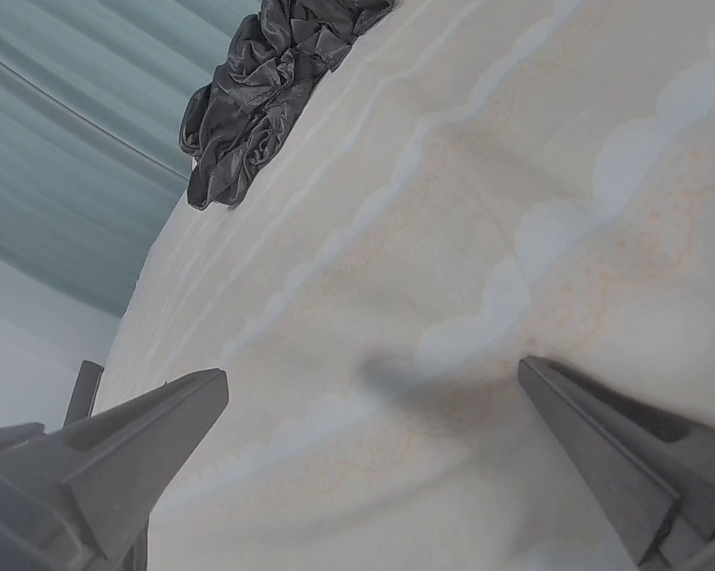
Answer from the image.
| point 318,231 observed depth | 18.2 centimeters |
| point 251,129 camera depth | 34.3 centimeters |
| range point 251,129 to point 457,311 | 34.9 centimeters |
